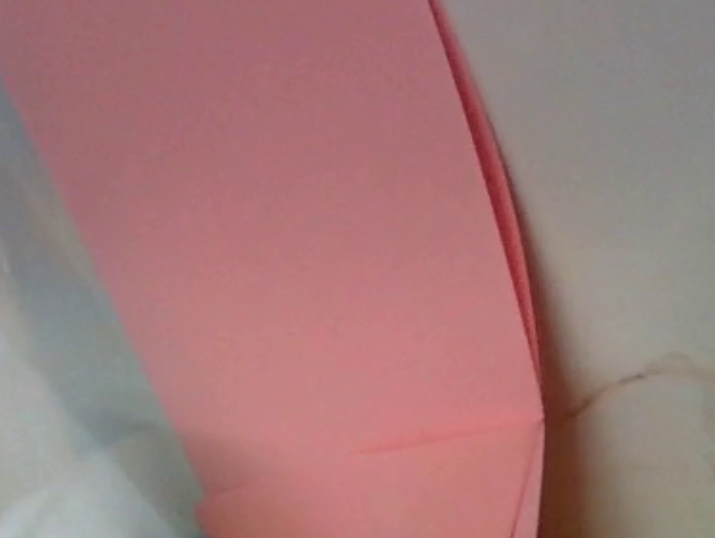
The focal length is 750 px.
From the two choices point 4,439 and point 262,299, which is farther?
point 4,439

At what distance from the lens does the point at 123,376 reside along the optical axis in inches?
6.50

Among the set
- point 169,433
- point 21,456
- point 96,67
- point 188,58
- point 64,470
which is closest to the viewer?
point 188,58

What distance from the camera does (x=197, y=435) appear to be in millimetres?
143

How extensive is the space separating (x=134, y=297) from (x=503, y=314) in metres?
0.091

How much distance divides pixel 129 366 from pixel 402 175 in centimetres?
10.2

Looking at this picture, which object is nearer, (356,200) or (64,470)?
(356,200)

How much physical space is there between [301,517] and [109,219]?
0.215ft

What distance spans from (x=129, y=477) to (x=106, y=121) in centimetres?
9.5

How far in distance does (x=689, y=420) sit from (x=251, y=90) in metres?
0.064

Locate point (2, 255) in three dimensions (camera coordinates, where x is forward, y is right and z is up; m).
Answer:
(0.211, -0.094, 0.003)

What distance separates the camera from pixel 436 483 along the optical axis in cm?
8.7

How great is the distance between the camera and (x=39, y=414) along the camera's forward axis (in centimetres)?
23.8

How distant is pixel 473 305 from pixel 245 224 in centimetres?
4.1

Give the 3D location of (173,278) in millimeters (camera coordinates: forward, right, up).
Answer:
(129, -31, -2)

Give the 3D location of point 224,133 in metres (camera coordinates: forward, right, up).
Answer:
(0.104, -0.017, 0.018)

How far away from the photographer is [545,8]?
0.062 metres

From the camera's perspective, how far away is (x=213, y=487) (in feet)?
0.472

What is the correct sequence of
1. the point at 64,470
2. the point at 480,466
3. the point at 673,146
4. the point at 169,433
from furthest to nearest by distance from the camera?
1. the point at 64,470
2. the point at 169,433
3. the point at 480,466
4. the point at 673,146

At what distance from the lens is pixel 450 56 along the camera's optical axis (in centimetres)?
7.0

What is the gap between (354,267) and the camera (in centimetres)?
9.0

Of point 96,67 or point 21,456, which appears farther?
point 21,456

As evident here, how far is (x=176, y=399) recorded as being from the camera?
145 millimetres
